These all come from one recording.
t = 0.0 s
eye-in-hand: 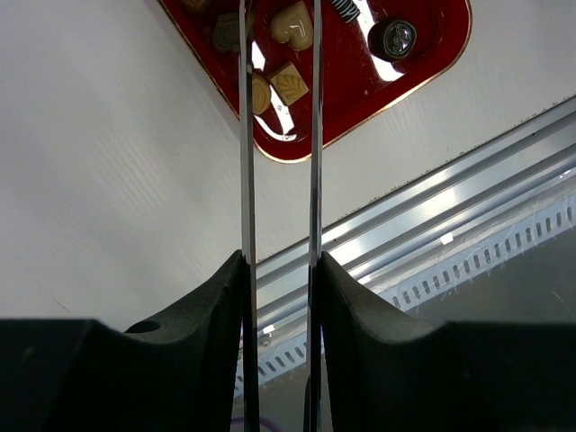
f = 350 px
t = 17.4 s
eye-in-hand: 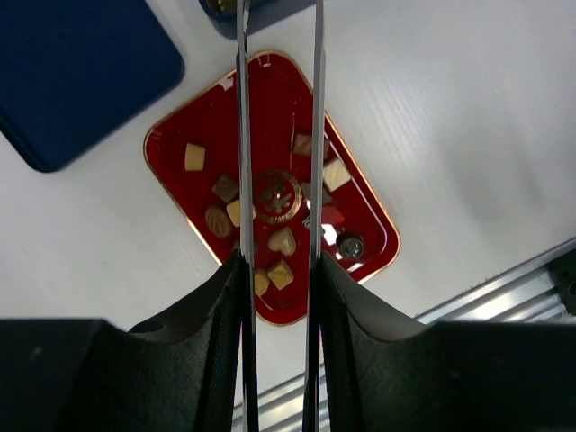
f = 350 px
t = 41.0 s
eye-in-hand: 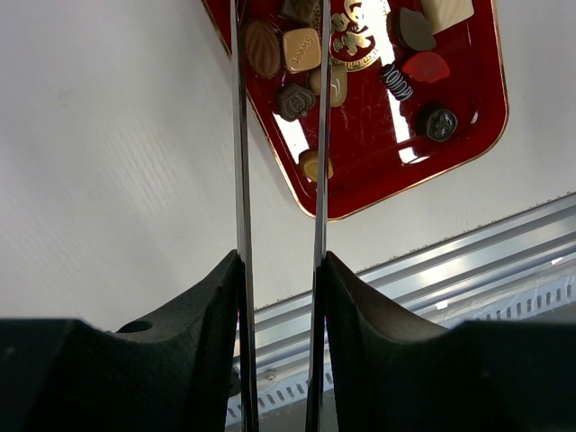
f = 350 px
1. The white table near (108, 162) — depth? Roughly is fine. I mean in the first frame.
10in.
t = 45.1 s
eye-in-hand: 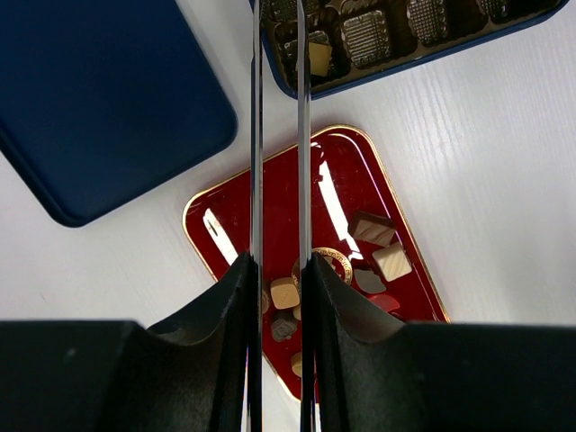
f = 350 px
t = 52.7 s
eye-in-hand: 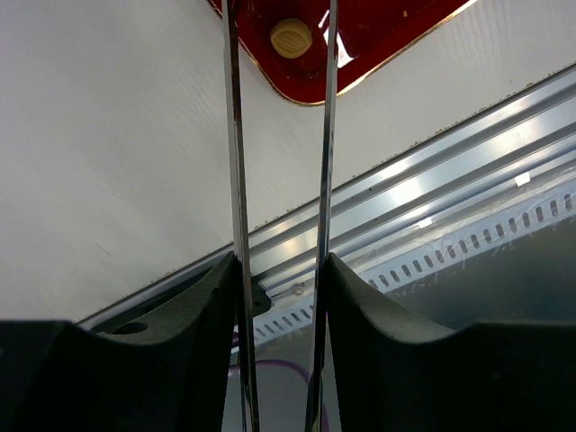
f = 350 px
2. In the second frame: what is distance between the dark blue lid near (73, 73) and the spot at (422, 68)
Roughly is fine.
13in.
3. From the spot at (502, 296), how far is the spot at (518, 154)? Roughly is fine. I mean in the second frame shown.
6in.
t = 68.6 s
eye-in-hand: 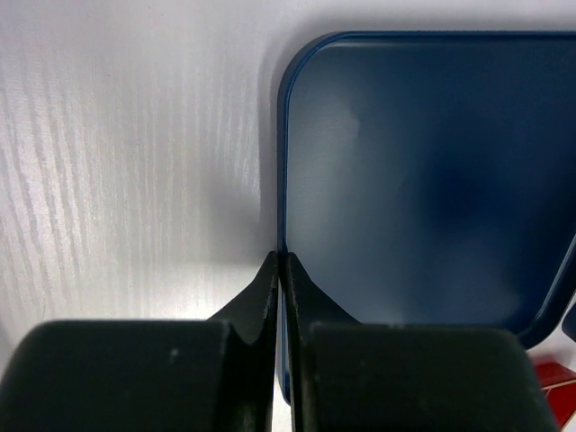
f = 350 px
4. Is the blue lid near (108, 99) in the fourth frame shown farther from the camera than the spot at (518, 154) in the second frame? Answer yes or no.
No.
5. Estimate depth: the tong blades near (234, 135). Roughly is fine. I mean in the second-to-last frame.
10in.
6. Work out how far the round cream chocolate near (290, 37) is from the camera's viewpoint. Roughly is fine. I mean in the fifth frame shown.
8in.
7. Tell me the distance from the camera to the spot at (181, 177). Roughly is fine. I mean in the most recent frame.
5in.
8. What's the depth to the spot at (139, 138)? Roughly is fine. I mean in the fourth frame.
11in.
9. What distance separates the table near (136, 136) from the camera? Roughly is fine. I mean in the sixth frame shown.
5in.
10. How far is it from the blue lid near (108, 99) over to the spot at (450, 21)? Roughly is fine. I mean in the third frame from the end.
10in.
